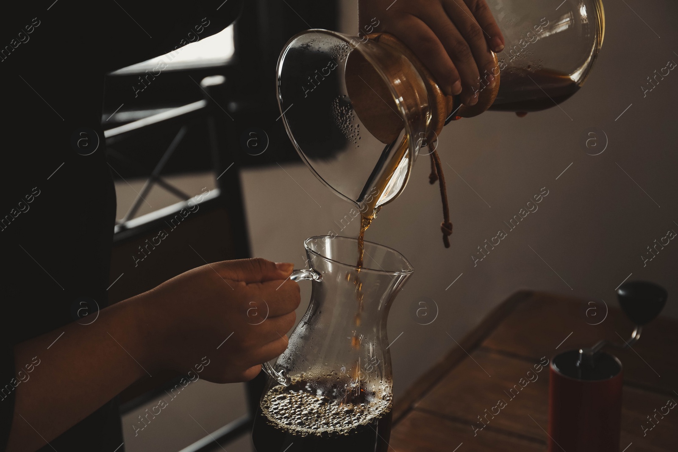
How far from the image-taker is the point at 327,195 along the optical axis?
121 centimetres

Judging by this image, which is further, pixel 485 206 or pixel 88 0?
pixel 485 206

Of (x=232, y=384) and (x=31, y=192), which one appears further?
(x=232, y=384)

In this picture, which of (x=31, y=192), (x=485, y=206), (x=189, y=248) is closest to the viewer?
(x=31, y=192)

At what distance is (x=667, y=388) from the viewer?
89 cm

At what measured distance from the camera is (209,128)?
88 cm

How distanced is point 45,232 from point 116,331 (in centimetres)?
15

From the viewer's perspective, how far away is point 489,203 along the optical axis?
6.16ft

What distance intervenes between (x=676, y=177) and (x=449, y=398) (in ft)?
4.00

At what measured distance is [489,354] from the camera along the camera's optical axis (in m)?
1.01

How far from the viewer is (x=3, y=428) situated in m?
0.43

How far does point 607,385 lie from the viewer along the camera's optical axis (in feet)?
2.15

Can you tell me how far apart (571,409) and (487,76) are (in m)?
0.38

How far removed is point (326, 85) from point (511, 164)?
1482 millimetres

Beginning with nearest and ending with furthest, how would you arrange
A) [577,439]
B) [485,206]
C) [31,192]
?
[31,192] < [577,439] < [485,206]

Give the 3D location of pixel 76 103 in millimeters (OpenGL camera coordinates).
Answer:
(-258, 121, -594)

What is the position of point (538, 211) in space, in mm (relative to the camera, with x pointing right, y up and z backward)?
(643, 48, -1944)

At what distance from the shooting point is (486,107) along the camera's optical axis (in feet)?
1.84

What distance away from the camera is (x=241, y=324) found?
532 millimetres

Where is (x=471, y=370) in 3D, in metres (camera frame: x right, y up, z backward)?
(0.21, -0.23, -0.97)

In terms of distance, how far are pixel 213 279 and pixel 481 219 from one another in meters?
1.44

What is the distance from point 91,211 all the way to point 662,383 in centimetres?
83
